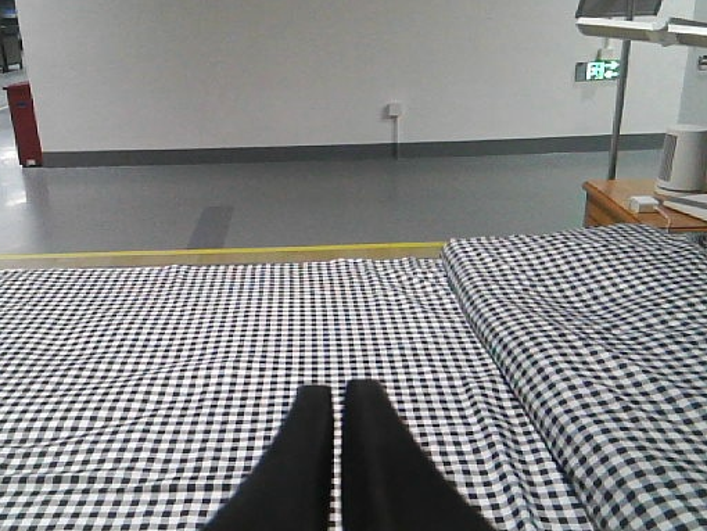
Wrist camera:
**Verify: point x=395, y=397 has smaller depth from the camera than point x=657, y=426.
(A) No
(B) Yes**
(A)

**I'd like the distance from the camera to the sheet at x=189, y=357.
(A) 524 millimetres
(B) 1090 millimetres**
(B)

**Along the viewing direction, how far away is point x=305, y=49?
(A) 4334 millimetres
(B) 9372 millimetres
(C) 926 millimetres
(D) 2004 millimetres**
(A)

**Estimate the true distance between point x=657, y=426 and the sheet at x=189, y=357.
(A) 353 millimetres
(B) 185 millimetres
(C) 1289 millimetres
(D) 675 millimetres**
(D)

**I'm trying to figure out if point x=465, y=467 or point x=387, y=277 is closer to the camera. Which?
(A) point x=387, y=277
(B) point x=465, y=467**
(B)

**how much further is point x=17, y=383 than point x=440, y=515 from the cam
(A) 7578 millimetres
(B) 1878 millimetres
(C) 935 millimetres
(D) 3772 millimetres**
(C)

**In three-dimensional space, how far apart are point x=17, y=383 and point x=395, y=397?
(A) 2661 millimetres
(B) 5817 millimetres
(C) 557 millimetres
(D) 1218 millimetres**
(C)

